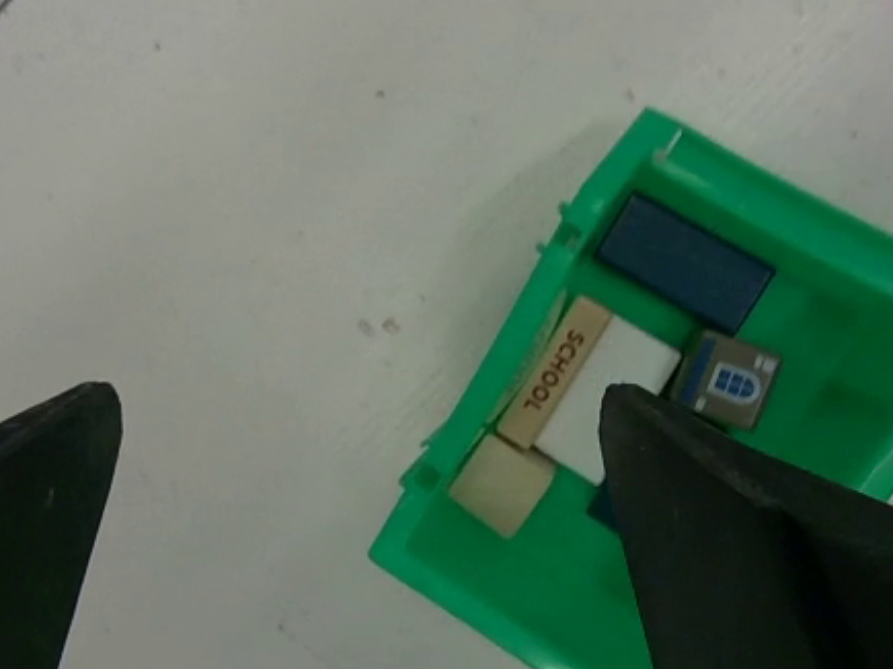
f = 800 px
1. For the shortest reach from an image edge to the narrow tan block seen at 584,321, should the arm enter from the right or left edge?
Right
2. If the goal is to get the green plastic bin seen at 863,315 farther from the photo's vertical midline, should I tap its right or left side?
Left
